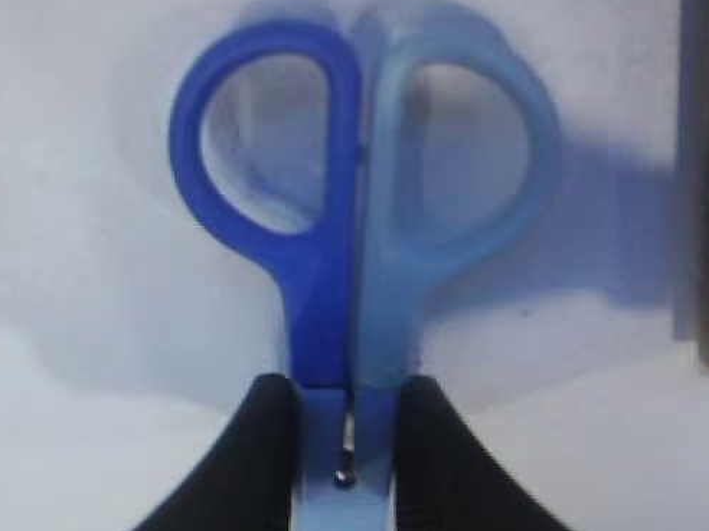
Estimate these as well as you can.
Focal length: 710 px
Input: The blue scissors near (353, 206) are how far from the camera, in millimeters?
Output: 101
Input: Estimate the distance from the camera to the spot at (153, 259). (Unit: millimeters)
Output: 115
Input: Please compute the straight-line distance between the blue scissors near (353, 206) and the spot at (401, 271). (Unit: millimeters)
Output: 13
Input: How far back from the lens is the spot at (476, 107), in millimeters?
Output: 99
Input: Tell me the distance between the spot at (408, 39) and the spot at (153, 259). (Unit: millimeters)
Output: 54
